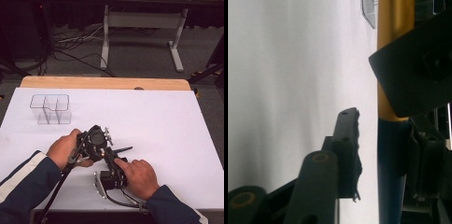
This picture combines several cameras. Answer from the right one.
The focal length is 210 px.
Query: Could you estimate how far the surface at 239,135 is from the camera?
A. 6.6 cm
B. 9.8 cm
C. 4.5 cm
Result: B
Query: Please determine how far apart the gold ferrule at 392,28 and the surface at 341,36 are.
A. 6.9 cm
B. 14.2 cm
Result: B
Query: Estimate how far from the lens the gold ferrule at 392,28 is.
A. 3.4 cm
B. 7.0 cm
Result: B
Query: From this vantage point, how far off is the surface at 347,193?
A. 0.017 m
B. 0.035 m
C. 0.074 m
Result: C
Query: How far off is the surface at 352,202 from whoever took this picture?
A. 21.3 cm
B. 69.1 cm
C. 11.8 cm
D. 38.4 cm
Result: A
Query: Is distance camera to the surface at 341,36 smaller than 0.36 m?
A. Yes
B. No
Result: A
